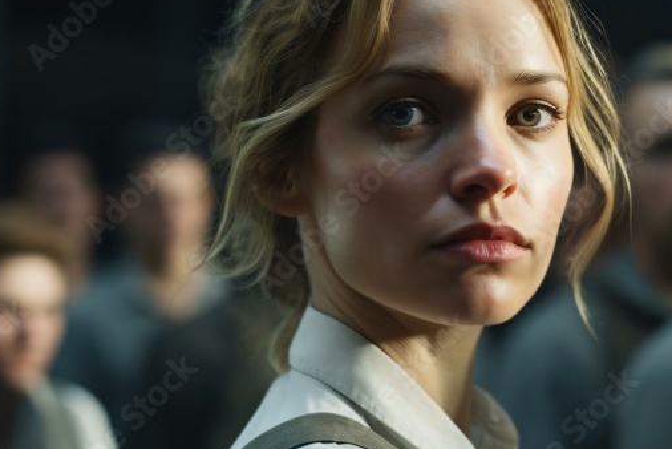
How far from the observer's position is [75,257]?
11.4ft

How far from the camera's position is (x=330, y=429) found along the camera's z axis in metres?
0.95

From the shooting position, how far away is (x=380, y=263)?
0.98 m

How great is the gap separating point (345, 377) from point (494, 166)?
0.24 metres

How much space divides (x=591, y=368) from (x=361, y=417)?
1683mm

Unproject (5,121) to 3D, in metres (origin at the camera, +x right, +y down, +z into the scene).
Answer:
(-1.78, -0.56, 6.42)

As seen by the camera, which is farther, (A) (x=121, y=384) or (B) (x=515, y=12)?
(A) (x=121, y=384)

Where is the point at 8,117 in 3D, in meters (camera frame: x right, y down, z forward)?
(-1.77, -0.58, 6.44)

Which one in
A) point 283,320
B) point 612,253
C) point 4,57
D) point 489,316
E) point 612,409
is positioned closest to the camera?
point 489,316

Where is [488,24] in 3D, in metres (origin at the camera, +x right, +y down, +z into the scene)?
(0.13, -0.18, 0.99)

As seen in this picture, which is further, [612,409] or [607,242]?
[607,242]

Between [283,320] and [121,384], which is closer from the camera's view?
[283,320]

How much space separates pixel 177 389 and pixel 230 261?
6.15 feet

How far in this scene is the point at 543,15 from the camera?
1062 millimetres

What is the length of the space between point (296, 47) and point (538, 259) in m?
0.29

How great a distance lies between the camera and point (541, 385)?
8.60 feet

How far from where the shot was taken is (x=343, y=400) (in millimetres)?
1027

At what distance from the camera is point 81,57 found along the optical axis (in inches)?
261

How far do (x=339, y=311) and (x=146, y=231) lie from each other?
295 centimetres

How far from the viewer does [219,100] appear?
4.05 feet

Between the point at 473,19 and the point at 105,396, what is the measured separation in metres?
2.90

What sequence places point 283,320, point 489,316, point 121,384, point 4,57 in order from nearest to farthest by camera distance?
point 489,316 < point 283,320 < point 121,384 < point 4,57

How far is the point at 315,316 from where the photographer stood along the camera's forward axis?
1089mm
